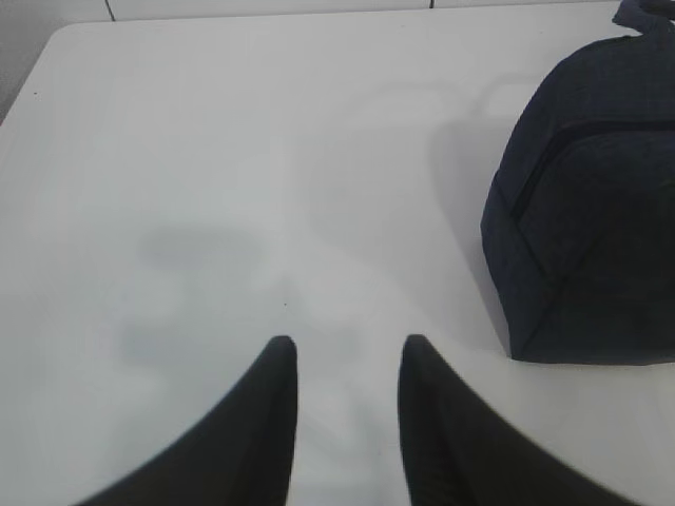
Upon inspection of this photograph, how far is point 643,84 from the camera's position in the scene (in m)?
0.264

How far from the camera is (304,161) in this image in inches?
19.60

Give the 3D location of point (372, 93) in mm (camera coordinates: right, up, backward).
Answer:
(39, 155, -562)

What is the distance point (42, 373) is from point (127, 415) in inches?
2.87

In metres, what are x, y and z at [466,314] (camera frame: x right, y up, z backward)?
(0.097, -0.059, -0.389)

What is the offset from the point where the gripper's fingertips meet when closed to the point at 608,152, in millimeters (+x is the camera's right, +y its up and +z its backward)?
(127, 76, -131)

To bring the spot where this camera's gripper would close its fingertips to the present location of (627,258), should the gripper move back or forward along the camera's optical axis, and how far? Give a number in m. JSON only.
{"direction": "forward", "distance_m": 0.139}

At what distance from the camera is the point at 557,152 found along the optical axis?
0.270 metres

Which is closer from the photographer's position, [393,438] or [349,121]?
[393,438]

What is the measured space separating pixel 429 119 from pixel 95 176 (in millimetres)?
331

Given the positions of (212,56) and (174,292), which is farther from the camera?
(212,56)

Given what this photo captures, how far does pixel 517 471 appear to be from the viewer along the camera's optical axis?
68 millimetres

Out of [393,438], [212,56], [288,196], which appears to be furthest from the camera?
[212,56]

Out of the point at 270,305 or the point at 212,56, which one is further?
the point at 212,56

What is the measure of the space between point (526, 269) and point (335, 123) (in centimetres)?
27.9

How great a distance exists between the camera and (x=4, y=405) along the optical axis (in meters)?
0.353

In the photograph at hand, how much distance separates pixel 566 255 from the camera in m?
0.275

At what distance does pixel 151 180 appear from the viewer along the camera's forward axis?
0.488 meters

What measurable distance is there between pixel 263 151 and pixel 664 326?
361 mm

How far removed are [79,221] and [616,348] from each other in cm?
42.6

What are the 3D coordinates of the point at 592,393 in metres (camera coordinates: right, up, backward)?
(0.170, -0.105, -0.349)

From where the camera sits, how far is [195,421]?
1.128 feet

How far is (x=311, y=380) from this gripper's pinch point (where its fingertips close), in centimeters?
25.1

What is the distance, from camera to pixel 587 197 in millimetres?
254

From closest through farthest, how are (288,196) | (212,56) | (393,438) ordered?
(393,438), (288,196), (212,56)

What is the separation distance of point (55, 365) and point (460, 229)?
0.326 meters

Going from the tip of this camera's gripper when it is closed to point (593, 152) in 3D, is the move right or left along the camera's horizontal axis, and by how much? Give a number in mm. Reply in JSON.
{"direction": "right", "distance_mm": 122}
